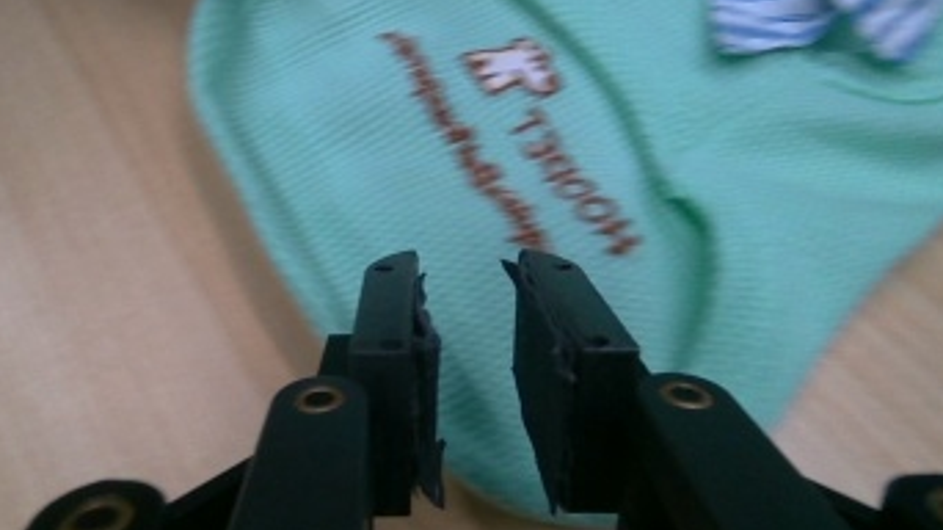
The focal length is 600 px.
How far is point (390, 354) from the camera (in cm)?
7.2
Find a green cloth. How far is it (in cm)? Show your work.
Location: (737, 183)
Edge pixels: (255, 223), (941, 223)
Size in pixels = 941 - 255 = 686 px
Actual size ≈ 16.5 cm
Distance = focal length * actual size / size in pixels = 600 * 16.5 / 686 = 14.4 cm
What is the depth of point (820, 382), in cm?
12.9
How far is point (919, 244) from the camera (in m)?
0.144
